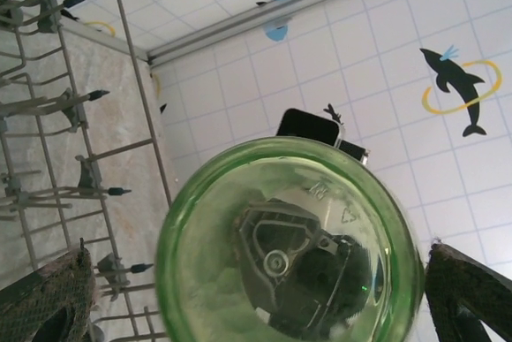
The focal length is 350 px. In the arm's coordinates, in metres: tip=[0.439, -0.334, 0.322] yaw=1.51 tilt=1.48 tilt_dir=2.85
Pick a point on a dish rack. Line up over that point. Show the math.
Dish rack: pixel (0, 11)
Going straight down, the gripper lands: left of the image
Gap right in the image ~ -0.062 m (as if seen from straight overhead; perspective puts the point's pixel right of the landing spot)
Gap up in the image ~ 0.317 m
Image right, in the arm's axes = (cos(yaw), sin(yaw)) = (cos(1.51), sin(1.51)) = (0.061, 0.998)
Image up, in the arm's axes = (-sin(yaw), cos(yaw)) = (-0.998, 0.061)
Move = gap right * image right + gap up * image up = -0.062 * (0.061, 0.998) + 0.317 * (-0.998, 0.061) = (-0.320, -0.043) m
Goal = tip + move = (0.439, -0.334) + (-0.320, -0.043) = (0.119, -0.377) m
Length of the move = sqrt((-0.320)**2 + (-0.043)**2) = 0.323 m
Already lined up (within 0.02 m)? 0.323 >= 0.02, so no
